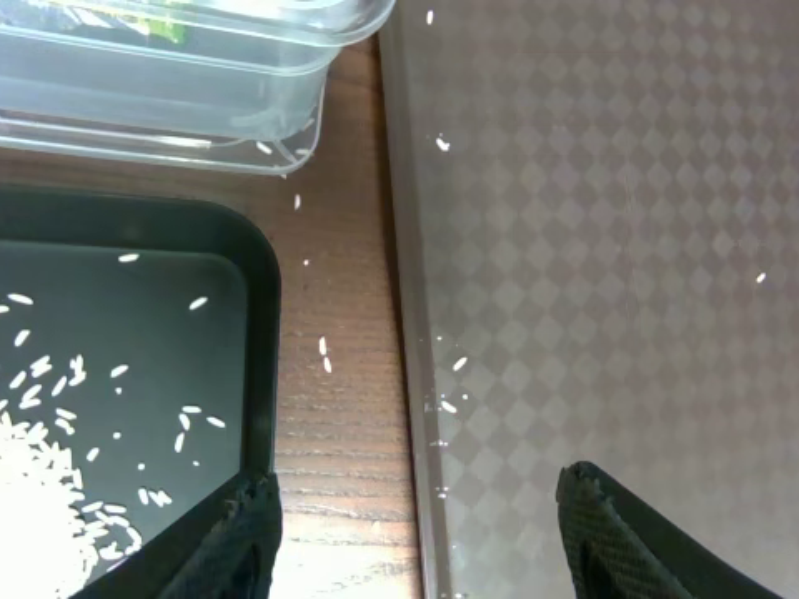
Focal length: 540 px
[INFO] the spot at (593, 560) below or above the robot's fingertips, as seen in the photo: Below
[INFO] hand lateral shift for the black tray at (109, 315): Left by 4.3 in
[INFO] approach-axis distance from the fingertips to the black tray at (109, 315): 3.9 in
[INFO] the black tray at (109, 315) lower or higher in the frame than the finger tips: Higher
